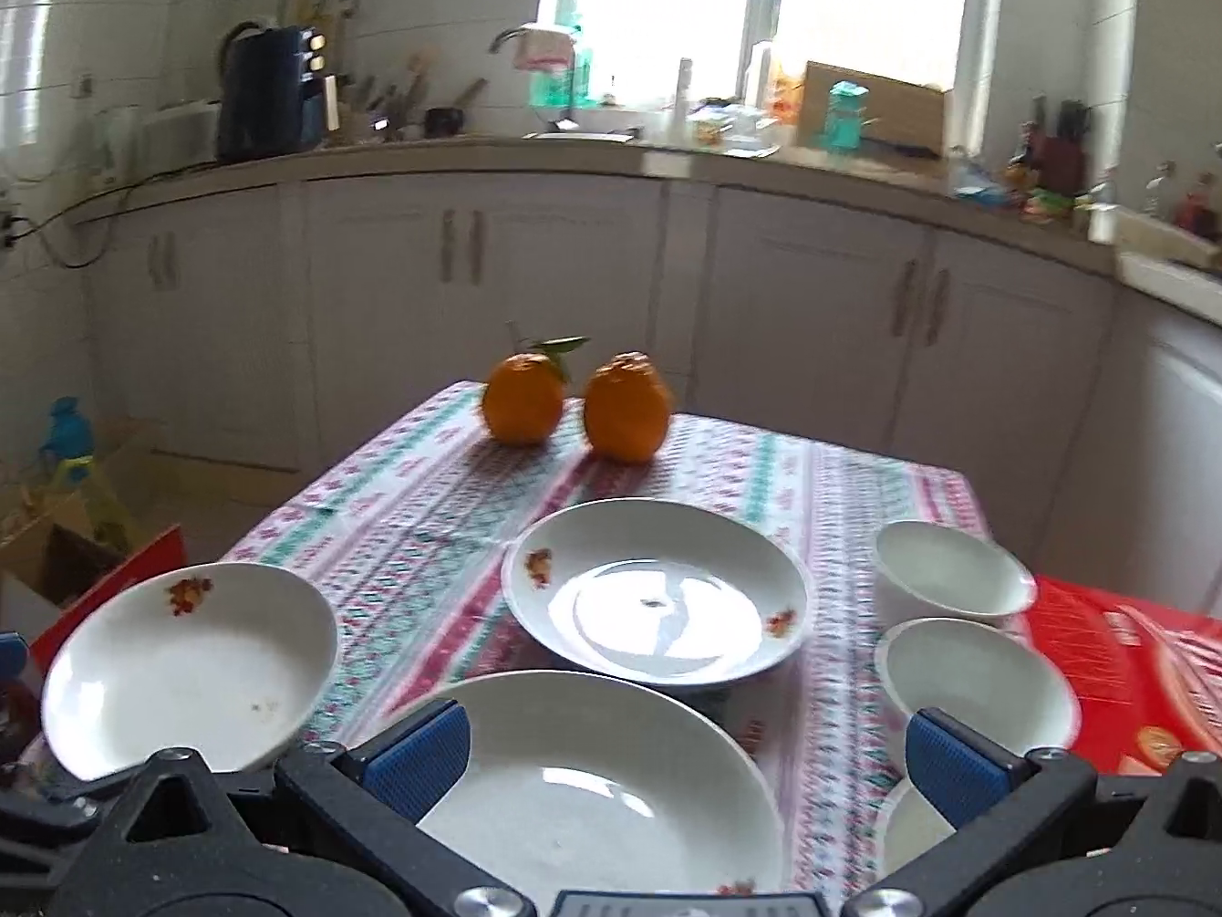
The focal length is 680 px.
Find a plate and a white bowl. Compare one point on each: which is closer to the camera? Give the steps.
Plate: at (645, 590), depth ≈ 43.2 cm
White bowl: at (219, 661), depth ≈ 31.6 cm
Compare the depths: 31.6 < 43.2
Answer: white bowl
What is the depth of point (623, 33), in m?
1.343
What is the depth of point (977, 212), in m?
0.963
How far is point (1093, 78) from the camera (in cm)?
110.2
